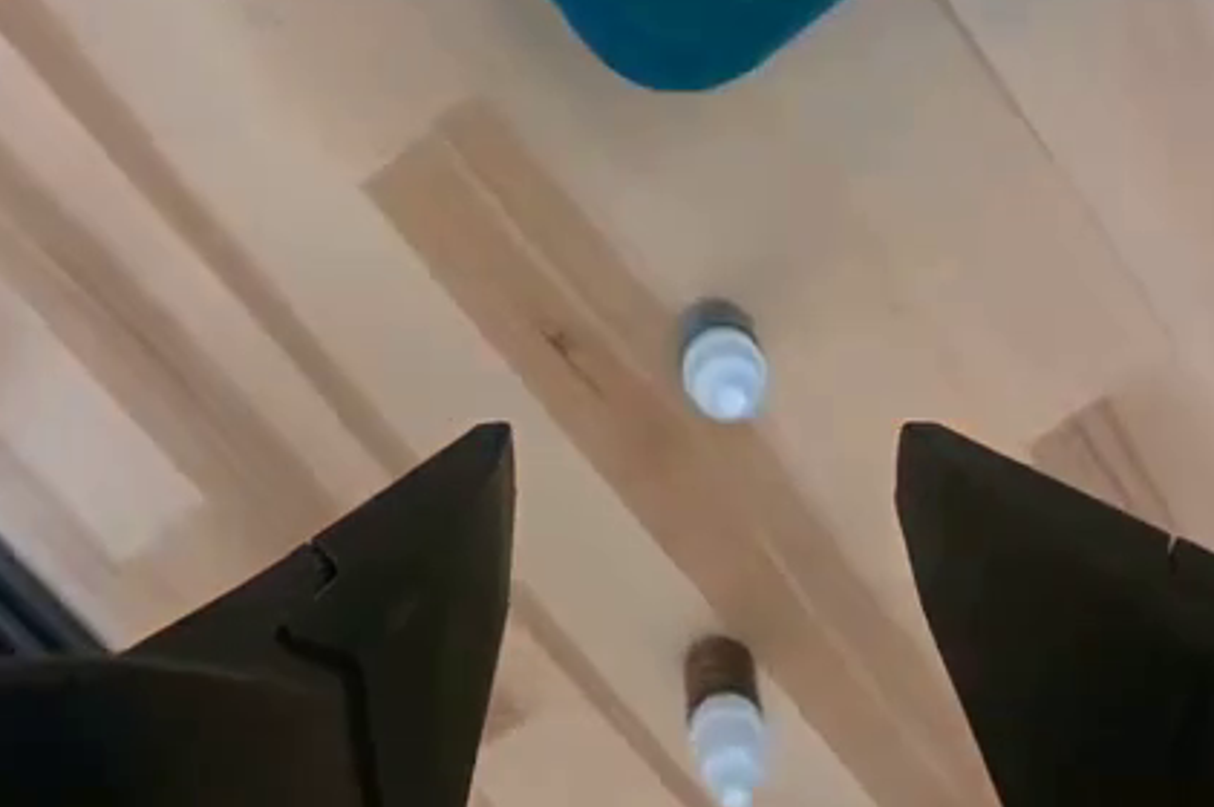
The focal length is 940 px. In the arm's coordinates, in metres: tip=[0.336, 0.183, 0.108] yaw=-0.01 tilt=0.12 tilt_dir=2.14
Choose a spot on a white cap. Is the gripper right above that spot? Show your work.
White cap: at (725, 364)
Going straight down, the gripper lands at: (695, 243)
Error right in the picture ≈ 0.006 m
Error up in the picture ≈ -0.017 m
Picture right, in the arm's axes = (cos(yaw), sin(yaw)) = (cos(-0.01), sin(-0.01)) = (1.000, -0.010)
Picture up, in the arm's axes = (-sin(yaw), cos(yaw)) = (0.010, 1.000)
Move = error right * picture right + error up * picture up = 0.006 * (1.000, -0.010) + (-0.017) * (0.010, 1.000) = (0.006, -0.017) m
Goal = tip + move = (0.336, 0.183) + (0.006, -0.017) = (0.342, 0.166) m
Distance to move = sqrt(0.006^2 + (-0.017)^2) = 0.018 m
Lined up (within 0.02 m)? 0.018 < 0.02, so yes
